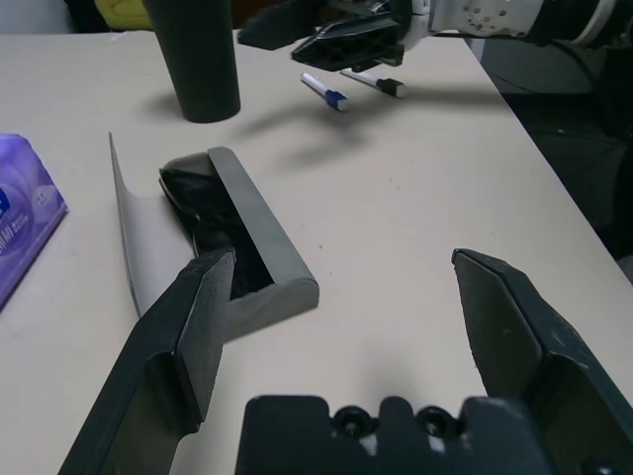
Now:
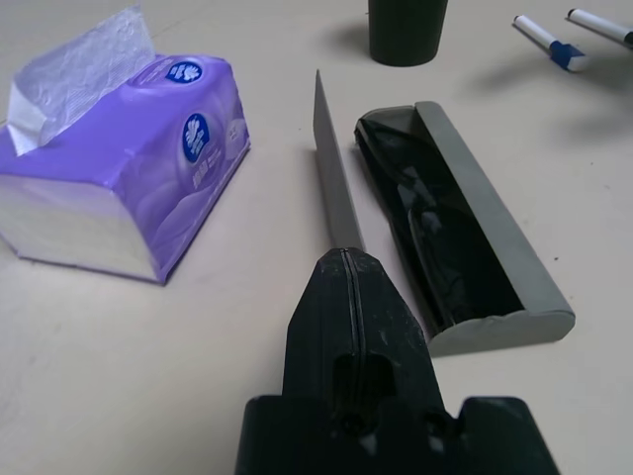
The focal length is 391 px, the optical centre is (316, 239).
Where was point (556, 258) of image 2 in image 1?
[320, 246]
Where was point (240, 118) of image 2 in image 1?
[49, 184]
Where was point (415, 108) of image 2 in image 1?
[208, 153]
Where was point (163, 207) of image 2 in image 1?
out of view
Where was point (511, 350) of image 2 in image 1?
[286, 321]
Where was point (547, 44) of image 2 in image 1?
[323, 92]
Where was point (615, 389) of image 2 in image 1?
[356, 327]
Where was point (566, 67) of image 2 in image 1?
[337, 108]
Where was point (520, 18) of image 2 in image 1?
[305, 75]
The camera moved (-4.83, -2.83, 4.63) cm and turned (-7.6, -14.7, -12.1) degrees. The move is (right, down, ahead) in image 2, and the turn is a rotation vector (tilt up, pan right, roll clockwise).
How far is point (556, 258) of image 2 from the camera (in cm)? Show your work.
Same point in image 1: (320, 246)
Lens distortion: small
Without the rotation = (320, 246) rotated by (7.6, 14.7, 12.1) degrees = (427, 205)
Parallax in x = 427 - 556 = -129 px
Pixels from centre = 427 - 316 = 111 px
Depth = (focal length × move right - pixels from centre × move ahead) / parallax = (391 × (-4.83) - 111 × 4.63) / (-129) = (-1888.53 - 513.93) / (-129) = -2402.46 / (-129) = 18.6 cm
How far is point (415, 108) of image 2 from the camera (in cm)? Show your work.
Same point in image 1: (208, 153)
Lens distortion: small
Without the rotation = (208, 153) rotated by (7.6, 14.7, 12.1) degrees = (334, 90)
Parallax in x = 334 - 415 = -81 px
Pixels from centre = 334 - 316 = 18 px
Depth = (focal length × move right - pixels from centre × move ahead) / parallax = (391 × (-4.83) - 18 × 4.63) / (-81) = (-1888.53 - 83.34) / (-81) = -1971.87 / (-81) = 24.3 cm
